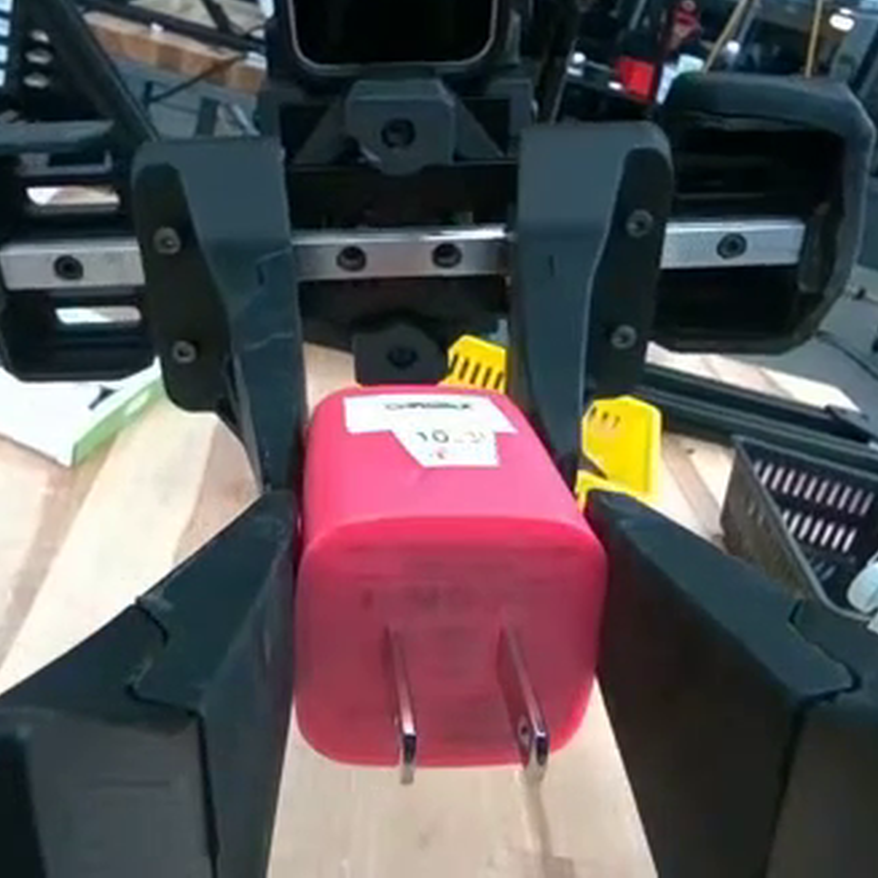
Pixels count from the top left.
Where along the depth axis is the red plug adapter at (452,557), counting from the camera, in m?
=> The distance from the camera to the red plug adapter at (452,557) is 0.089 m.
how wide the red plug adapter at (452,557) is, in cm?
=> A grasp on the red plug adapter at (452,557) requires a jaw opening of about 3.2 cm.
